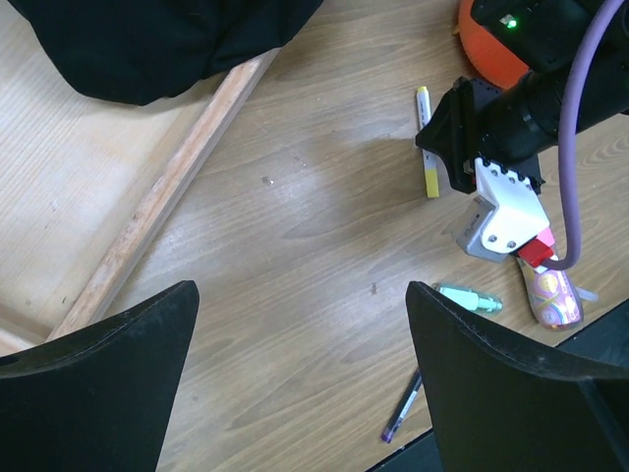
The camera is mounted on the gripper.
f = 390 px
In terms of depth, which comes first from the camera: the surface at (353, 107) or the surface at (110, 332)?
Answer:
The surface at (110, 332)
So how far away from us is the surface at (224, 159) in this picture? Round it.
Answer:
36 cm
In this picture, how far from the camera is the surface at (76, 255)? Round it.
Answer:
32 cm
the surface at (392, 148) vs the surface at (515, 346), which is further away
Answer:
The surface at (392, 148)
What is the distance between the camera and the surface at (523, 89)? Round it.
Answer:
28 cm
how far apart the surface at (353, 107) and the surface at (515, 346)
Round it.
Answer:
36 cm
